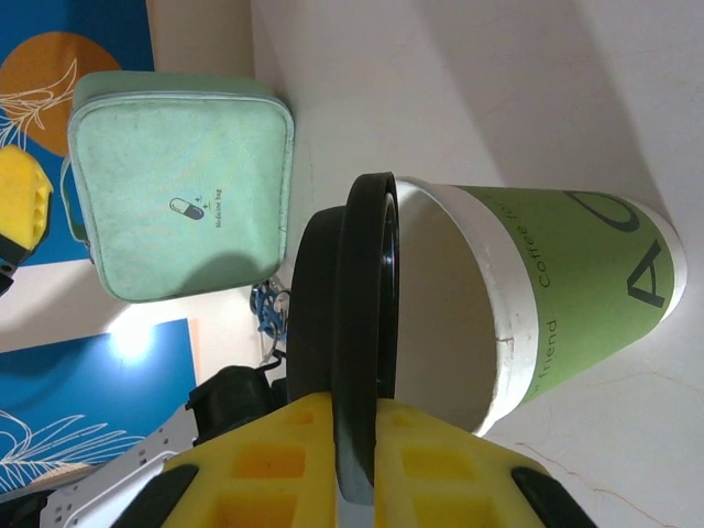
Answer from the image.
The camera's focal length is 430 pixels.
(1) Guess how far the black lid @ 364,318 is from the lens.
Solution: about 0.081 m
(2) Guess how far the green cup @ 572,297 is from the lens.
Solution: about 0.118 m
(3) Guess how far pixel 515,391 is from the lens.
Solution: about 0.111 m
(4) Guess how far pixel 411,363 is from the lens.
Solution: about 0.152 m
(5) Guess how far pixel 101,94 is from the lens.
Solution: about 0.397 m
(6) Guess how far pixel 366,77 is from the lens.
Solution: about 0.346 m
